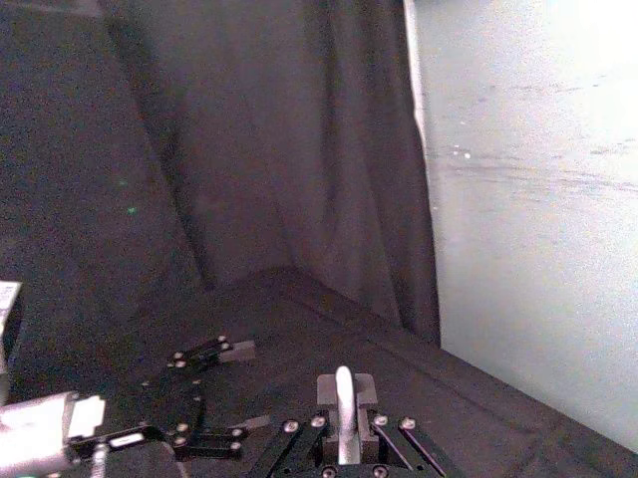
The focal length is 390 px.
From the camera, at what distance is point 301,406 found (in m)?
0.458

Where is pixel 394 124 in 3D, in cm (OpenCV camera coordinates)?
(14.5, -22.0, 75.0)

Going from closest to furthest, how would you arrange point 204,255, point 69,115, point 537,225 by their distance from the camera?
point 69,115, point 537,225, point 204,255

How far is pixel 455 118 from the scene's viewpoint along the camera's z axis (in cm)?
71.2

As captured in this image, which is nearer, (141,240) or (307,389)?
(307,389)

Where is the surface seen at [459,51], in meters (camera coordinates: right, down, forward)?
(0.238, -0.320, 0.661)

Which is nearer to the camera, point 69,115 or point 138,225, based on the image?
point 69,115

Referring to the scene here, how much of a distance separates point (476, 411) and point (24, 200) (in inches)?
27.11

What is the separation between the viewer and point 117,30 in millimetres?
598

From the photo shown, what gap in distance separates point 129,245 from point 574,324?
777 millimetres

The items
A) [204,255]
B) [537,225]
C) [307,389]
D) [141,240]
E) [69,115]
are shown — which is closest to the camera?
[307,389]

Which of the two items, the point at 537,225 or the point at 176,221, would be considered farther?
the point at 176,221

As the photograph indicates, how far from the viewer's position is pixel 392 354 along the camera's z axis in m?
0.512

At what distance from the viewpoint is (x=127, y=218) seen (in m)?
0.677

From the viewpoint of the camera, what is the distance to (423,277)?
84.7cm

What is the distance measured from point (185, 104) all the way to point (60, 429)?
0.540m

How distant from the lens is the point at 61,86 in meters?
0.584

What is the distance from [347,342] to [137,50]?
1.830 feet

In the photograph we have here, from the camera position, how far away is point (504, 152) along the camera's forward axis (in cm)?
65.6

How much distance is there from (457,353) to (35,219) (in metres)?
0.873

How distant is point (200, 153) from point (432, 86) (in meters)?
0.445

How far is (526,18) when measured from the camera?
1.835ft

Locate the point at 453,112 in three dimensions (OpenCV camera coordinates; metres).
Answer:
(0.245, -0.233, 0.712)
